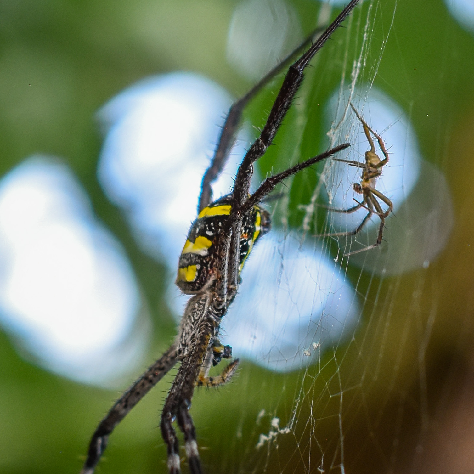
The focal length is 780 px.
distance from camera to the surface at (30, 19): 9.9 cm.
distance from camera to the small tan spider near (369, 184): 6.4 cm.
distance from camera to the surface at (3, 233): 10.5 cm.
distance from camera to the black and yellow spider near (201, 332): 7.7 cm.
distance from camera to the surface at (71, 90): 10.3 cm.
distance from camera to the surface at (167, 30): 10.4 cm.
